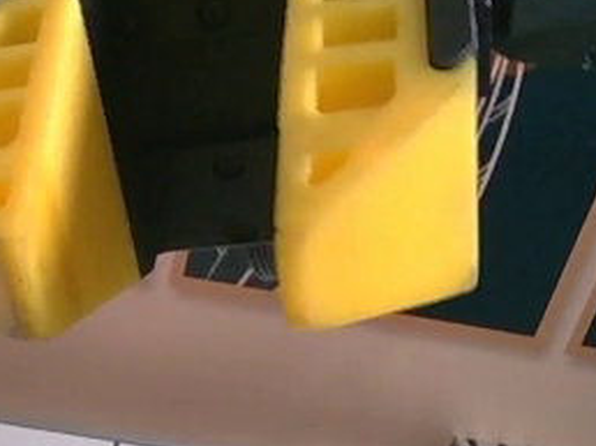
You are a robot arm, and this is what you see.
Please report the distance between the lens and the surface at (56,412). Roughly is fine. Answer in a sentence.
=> The camera is 77 centimeters from the surface at (56,412).
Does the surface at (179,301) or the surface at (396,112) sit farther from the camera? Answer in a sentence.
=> The surface at (179,301) is deeper.
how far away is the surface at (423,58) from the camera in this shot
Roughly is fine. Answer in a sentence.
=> That's 13 centimeters.
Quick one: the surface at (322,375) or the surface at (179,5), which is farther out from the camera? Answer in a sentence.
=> The surface at (322,375) is the more distant one.
